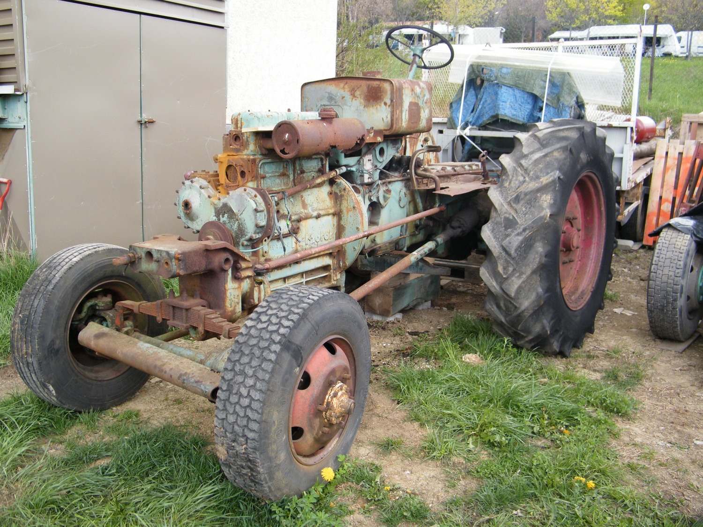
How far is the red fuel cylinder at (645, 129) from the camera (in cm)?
754.3
